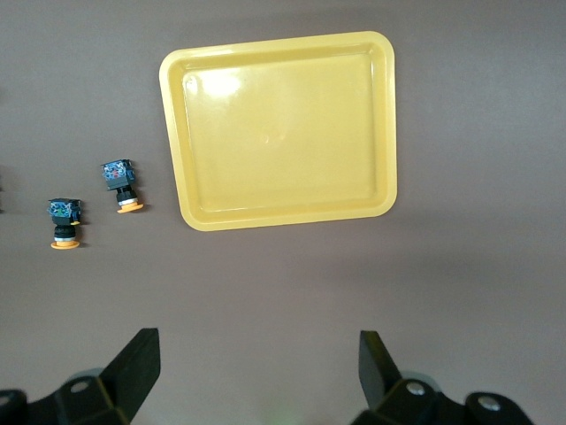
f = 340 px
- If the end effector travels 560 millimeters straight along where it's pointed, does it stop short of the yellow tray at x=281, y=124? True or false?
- false
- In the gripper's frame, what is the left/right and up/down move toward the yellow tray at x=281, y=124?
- Approximately 9 millimeters to the right and 153 millimeters up.
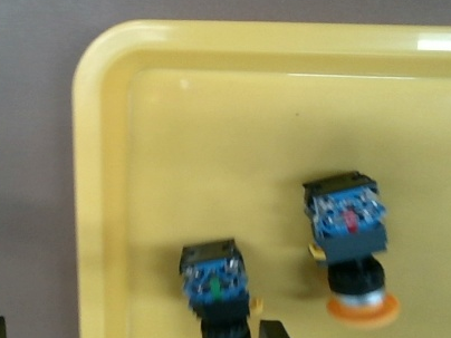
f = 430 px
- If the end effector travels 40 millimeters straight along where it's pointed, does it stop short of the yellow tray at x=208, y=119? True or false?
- true
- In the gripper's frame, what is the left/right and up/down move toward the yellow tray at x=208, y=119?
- Approximately 36 millimeters to the right and 80 millimeters up.
